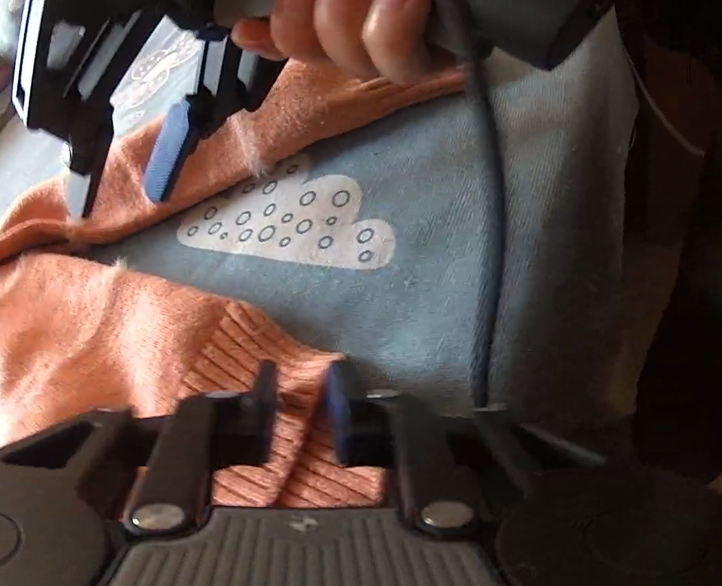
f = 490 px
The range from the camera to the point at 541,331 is 151 millimeters.
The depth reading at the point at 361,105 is 231 millimeters.
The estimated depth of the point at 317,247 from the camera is 209 millimeters.
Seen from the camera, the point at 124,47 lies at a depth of 140 millimeters.
